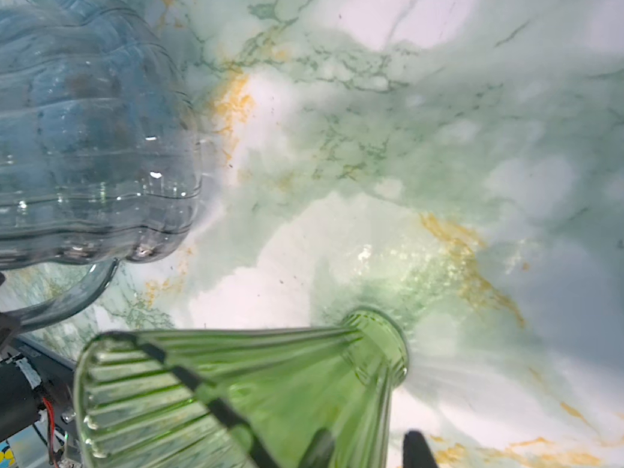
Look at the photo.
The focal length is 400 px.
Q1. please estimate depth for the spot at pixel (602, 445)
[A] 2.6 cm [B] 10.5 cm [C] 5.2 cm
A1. [B]

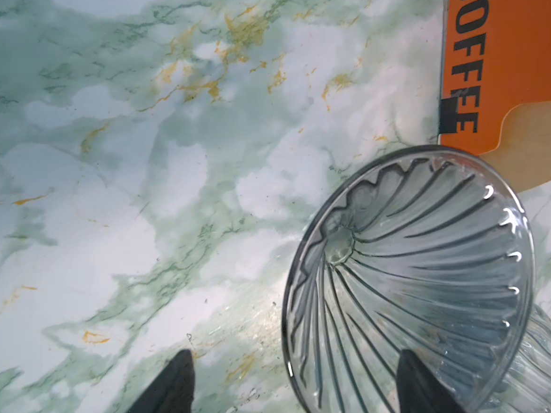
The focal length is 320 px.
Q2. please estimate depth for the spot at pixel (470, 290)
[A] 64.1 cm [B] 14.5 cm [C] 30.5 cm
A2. [B]

